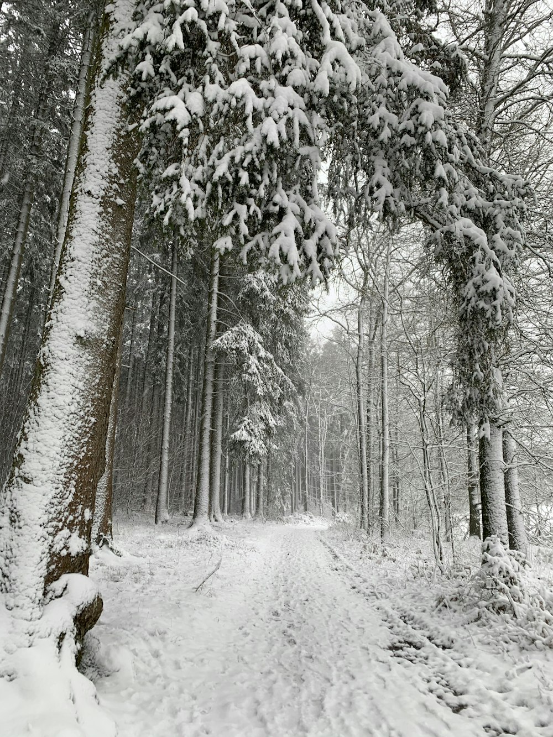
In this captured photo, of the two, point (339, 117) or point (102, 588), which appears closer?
point (339, 117)

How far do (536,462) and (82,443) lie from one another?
5612 millimetres

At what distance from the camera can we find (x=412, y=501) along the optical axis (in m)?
17.0

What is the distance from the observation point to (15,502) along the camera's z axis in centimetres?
276

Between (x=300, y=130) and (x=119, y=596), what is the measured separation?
5815mm

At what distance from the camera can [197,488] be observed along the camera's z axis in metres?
11.9

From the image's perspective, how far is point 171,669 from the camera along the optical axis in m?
3.20

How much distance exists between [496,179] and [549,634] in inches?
194

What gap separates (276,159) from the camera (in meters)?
3.82

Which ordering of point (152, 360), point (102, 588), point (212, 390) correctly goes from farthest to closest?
1. point (152, 360)
2. point (212, 390)
3. point (102, 588)

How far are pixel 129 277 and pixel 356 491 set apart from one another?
1661cm

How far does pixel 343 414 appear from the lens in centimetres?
3169

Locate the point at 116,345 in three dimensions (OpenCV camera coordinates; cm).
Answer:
(-145, -21, 340)

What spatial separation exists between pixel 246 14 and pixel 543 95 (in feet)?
15.1

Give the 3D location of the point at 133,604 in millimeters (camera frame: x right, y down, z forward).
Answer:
(-1703, 2807, 4477)

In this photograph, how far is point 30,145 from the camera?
9.89 meters

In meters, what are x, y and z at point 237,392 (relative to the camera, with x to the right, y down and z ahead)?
(-1.53, 0.95, 14.70)

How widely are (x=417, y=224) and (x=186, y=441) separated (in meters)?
13.4

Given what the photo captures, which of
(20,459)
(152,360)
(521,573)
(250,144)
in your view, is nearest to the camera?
(20,459)

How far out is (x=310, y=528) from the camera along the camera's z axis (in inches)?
785

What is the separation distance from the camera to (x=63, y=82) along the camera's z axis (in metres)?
9.12

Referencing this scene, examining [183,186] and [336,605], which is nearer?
[183,186]

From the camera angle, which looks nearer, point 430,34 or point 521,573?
point 521,573
